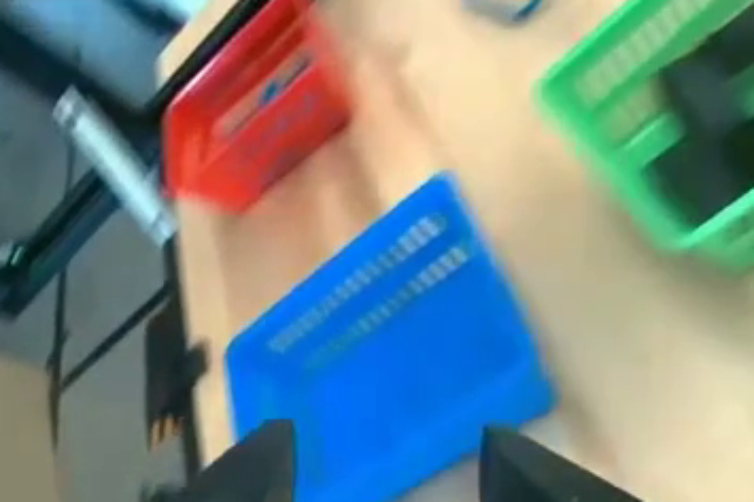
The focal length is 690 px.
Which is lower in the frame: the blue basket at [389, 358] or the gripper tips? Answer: the gripper tips
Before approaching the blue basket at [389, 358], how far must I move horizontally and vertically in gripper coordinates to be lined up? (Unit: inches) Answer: 0.9 right / 3.4 down
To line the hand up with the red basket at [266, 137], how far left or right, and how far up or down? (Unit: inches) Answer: 2.1 left / 0.6 up
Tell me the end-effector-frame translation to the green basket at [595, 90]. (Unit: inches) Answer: 4.2 right / 1.9 up / 8.6 forward
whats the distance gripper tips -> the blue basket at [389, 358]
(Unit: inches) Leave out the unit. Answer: 10.2
